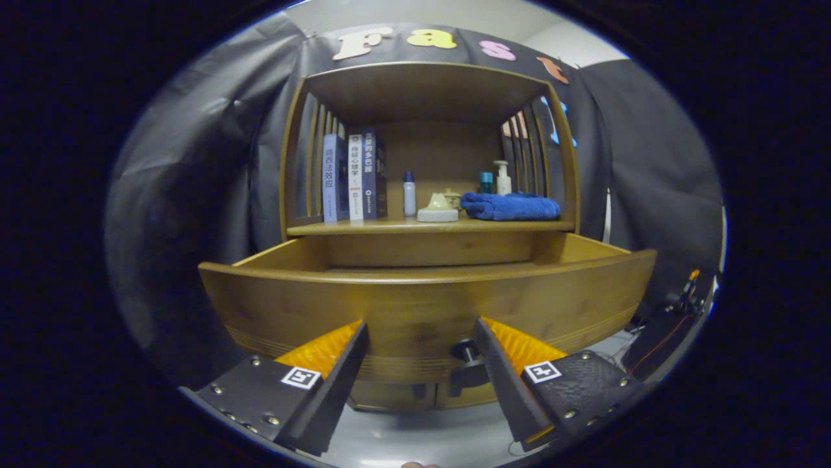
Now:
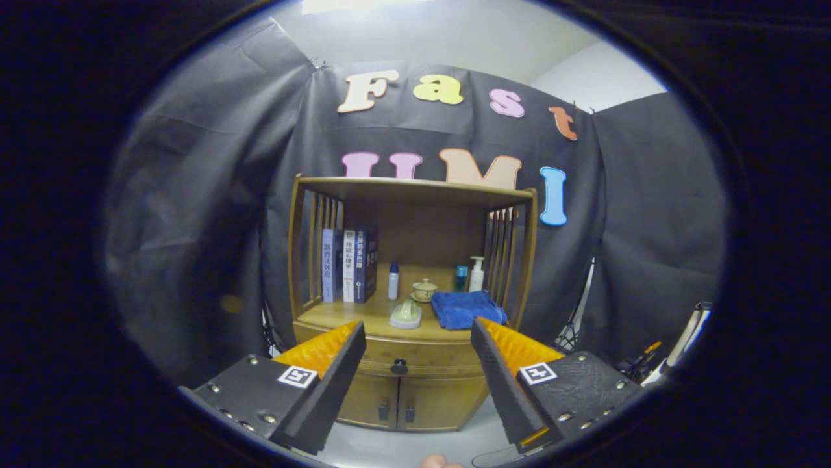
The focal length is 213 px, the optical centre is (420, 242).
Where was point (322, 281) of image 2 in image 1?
[322, 195]
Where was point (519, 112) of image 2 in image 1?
[511, 57]
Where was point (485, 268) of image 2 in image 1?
[512, 175]
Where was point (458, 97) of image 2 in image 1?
[452, 44]
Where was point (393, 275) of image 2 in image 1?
[409, 185]
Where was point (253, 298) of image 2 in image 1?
[239, 244]
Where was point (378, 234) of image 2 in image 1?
[385, 147]
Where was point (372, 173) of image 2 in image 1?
hidden
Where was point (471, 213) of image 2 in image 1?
[483, 129]
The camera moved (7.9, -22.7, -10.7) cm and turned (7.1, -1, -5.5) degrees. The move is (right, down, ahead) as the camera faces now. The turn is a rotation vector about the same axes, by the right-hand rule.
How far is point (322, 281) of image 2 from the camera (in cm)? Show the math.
Same point in image 1: (322, 195)
Lens distortion: too large to triangulate
Depth ≈ 58.4 cm
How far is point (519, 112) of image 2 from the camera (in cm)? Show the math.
Same point in image 1: (511, 57)
Lens distortion: too large to triangulate
Depth ≈ 76.5 cm
